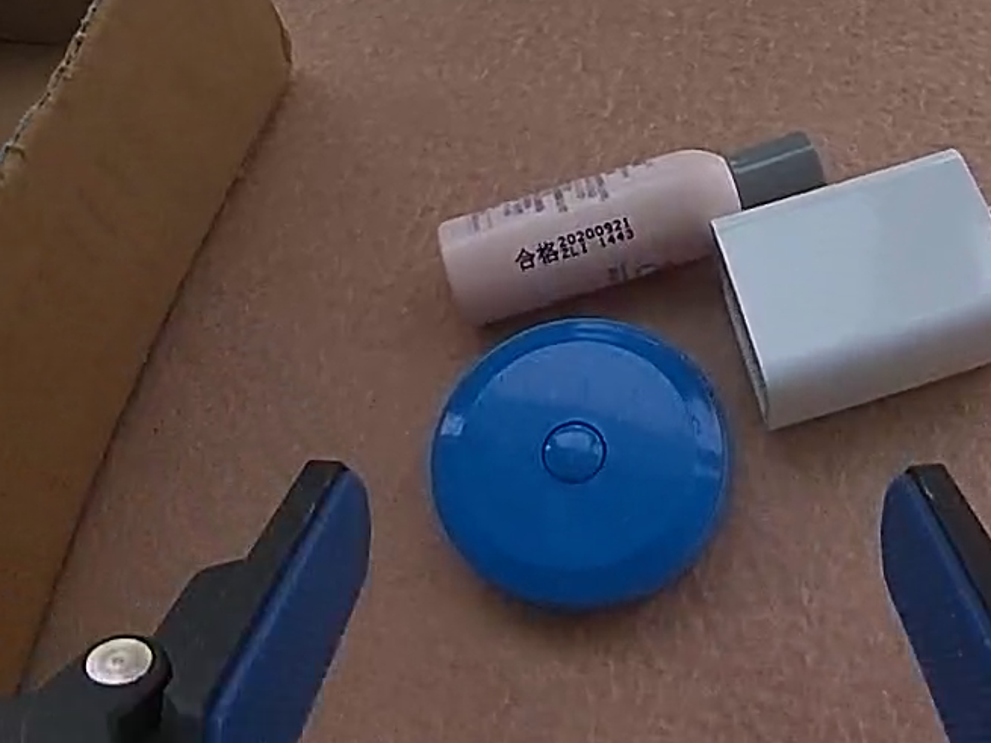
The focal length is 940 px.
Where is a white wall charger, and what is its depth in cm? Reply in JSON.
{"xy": [869, 289], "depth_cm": 14.7}
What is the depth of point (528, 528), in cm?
14.3
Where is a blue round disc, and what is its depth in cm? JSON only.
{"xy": [581, 463], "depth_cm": 14.7}
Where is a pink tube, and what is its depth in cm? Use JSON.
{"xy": [604, 236], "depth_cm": 16.4}
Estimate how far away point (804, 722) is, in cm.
13.3
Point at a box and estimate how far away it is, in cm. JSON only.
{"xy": [59, 304], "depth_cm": 14.7}
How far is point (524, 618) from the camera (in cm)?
14.8
